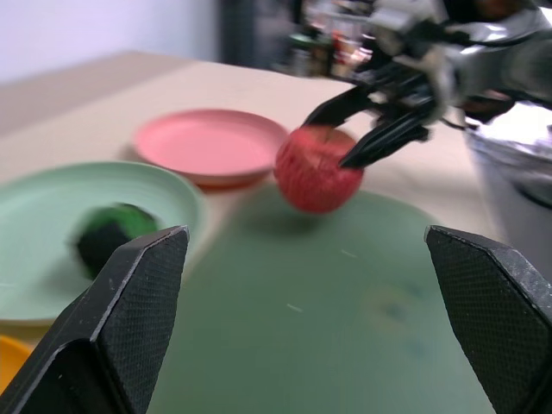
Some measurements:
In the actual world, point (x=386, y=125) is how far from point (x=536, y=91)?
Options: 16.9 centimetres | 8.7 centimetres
16.9 centimetres
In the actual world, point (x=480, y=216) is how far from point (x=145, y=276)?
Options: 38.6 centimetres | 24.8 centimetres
38.6 centimetres
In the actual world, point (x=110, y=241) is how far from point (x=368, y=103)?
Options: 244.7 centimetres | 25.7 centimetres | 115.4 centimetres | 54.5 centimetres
25.7 centimetres
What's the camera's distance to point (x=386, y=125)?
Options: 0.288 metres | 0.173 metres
0.288 metres
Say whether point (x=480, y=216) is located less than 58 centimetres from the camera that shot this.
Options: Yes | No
Yes
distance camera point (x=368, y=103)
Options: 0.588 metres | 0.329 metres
0.329 metres
